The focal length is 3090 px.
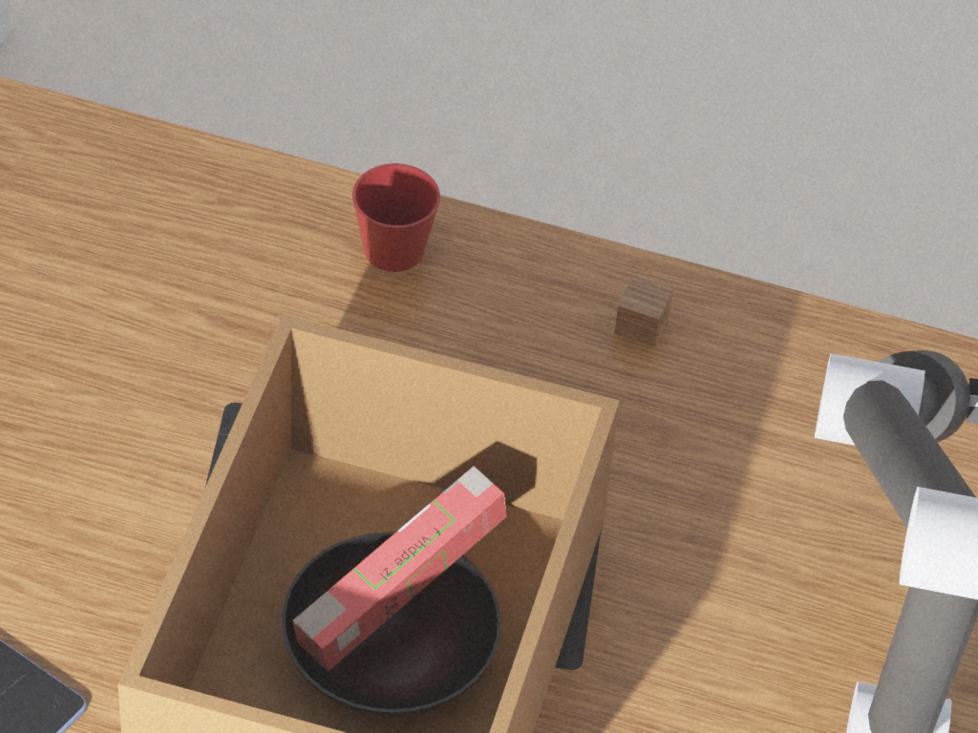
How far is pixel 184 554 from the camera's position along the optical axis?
8.160 ft

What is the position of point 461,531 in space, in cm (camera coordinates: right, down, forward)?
(-2.3, 13.9, 260.8)

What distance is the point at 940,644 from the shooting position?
2.25m

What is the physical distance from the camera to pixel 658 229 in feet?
13.23

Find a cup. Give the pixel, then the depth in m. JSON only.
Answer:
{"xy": [395, 214], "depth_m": 2.940}

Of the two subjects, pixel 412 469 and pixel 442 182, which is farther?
pixel 442 182

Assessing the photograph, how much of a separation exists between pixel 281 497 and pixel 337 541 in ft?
0.23

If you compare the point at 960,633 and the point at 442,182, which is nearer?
the point at 960,633

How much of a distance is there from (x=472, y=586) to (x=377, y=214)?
450mm

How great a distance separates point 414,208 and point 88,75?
133.7cm

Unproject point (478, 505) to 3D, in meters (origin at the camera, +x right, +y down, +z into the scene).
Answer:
(-0.009, 0.118, 2.616)

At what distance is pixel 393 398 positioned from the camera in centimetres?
267.7

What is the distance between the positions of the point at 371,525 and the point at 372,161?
142.2 centimetres

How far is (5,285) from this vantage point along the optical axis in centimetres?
288.3

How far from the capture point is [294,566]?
8.826 ft

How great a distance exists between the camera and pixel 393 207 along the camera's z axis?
9.629 ft

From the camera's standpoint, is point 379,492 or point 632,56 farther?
point 632,56

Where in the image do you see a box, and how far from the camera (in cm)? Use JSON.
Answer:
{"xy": [400, 568], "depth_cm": 258.9}

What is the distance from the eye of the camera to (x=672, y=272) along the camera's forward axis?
2.94m
